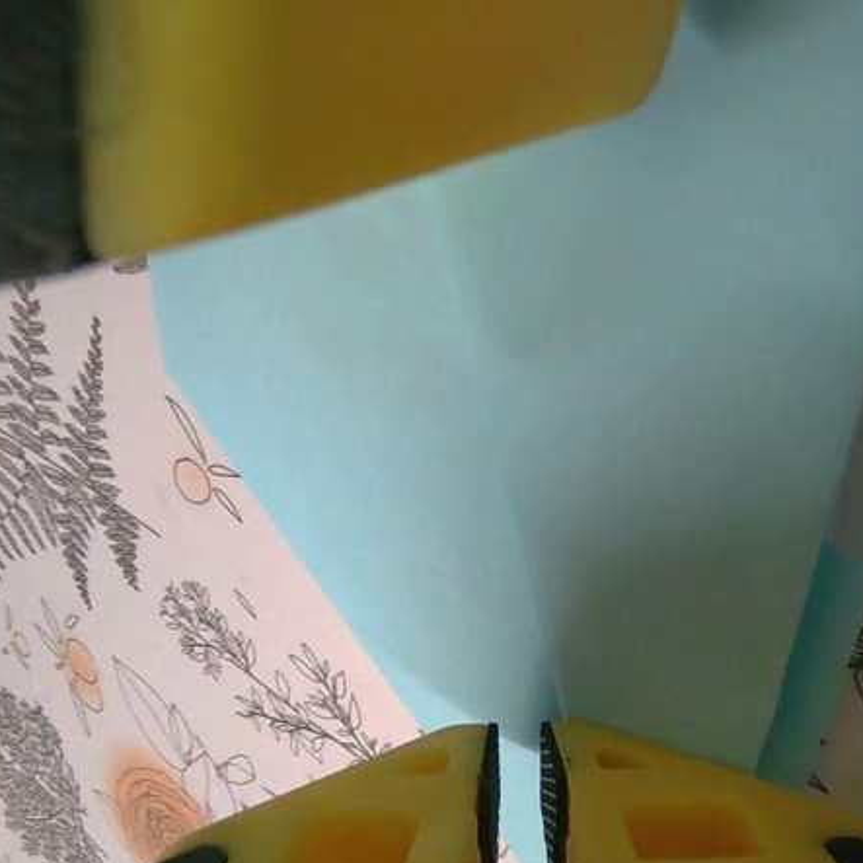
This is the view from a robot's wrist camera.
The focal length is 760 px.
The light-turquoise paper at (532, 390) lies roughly 4.5 cm from the fingertips.
